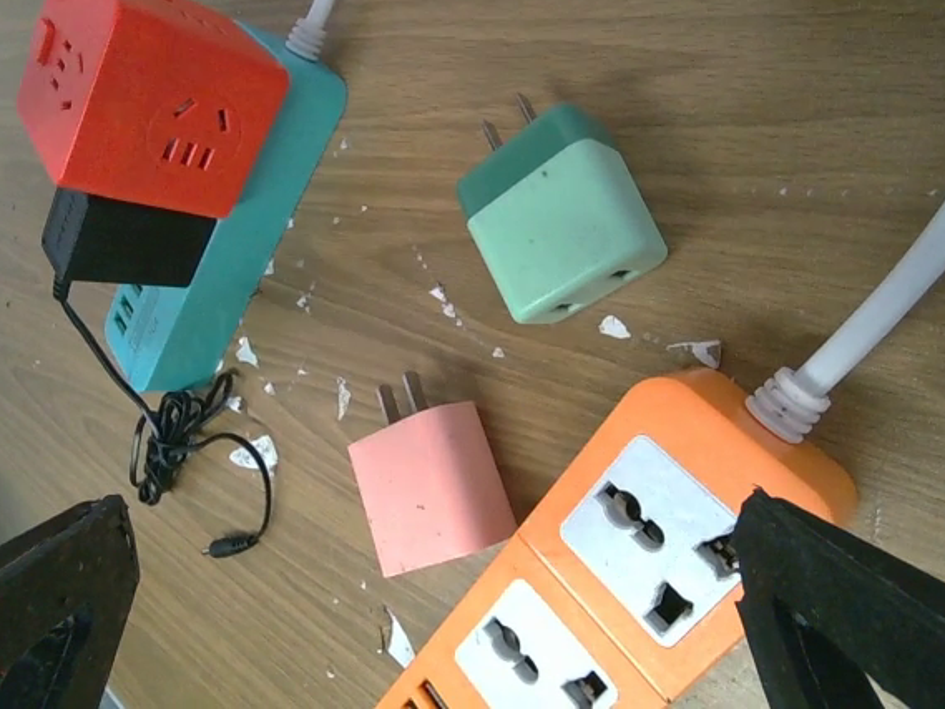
**Question:** If I drag the black plug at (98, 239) straight away from the green adapter at (563, 228), which way does it move in the image, left or right?
**Answer:** left

**Question:** Using a depth slice that isolates whichever of the orange power strip at (603, 608) and the teal power strip at (168, 334) is nearer, would the slice exclude the teal power strip at (168, 334)?
**Answer:** yes

**Question:** If someone pokes the right side of the orange power strip at (603, 608) from the camera's perspective, does it slide farther or closer with respect to the pink plug adapter at (425, 475)?
**Answer:** closer

**Question:** Is it correct to say that the orange power strip at (603, 608) sits farther from the camera than the black plug?
**Answer:** no

**Question:** If your eyes travel up the frame, which of the orange power strip at (603, 608) or the black plug is the final one they meet?
**Answer:** the black plug

**Question:** Is the black plug farther from the left or right edge of the photo?
**Answer:** right

